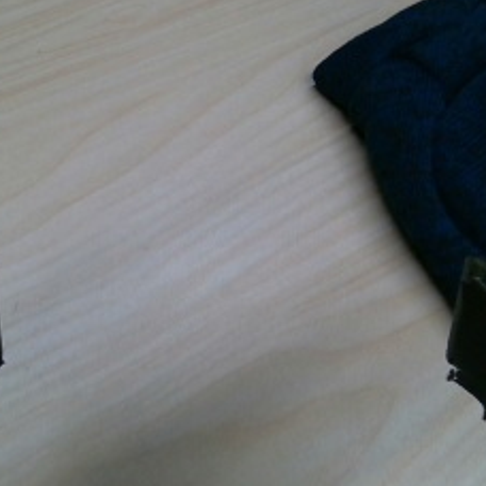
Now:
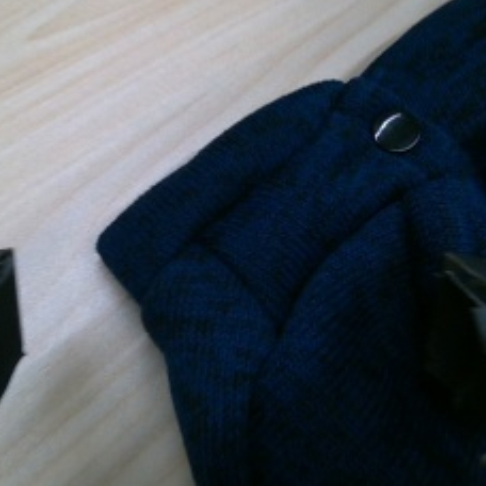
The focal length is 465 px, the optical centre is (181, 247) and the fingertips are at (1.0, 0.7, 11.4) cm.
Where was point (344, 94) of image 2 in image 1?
out of view
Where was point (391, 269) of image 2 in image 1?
out of view
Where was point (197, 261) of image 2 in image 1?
[397, 62]
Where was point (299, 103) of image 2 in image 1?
out of view
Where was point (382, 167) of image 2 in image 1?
out of view
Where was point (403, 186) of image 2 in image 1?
out of view
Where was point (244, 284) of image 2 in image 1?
[428, 73]
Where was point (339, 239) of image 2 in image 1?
out of view
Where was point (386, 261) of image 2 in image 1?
out of view
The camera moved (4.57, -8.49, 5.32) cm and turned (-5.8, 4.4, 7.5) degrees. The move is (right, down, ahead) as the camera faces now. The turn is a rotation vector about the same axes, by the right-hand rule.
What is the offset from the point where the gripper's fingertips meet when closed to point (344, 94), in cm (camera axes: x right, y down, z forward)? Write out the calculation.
In image 1: out of view, so can't triangulate
Estimated depth ≈ 12.2 cm
Right of the camera = (x − centre x) × depth ÷ focal length = (344 − 181) × 12.2 ÷ 465 = 4.3 cm
Down from the camera = (y − centre y) × depth ÷ focal length = (94 − 247) × 12.2 ÷ 465 = -4.0 cm
Offset = (right, down, depth) − fingertips = (4.3, -4.0, 12.2) − (1.0, 0.7, 11.4) = (3.3, -4.7, 0.8) cm
Is that point where the fingertips would close? no
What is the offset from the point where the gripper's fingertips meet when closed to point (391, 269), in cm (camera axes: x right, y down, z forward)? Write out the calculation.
In image 1: out of view, so can't triangulate
Estimated depth ≈ 9.7 cm
Right of the camera = (x − centre x) × depth ÷ focal length = (391 − 181) × 9.7 ÷ 465 = 4.4 cm
Down from the camera = (y − centre y) × depth ÷ focal length = (269 − 247) × 9.7 ÷ 465 = 0.5 cm
Offset = (right, down, depth) − fingertips = (4.4, 0.5, 9.7) − (1.0, 0.7, 11.4) = (3.4, -0.2, -1.7) cm
Is that point where the fingertips would close? maybe
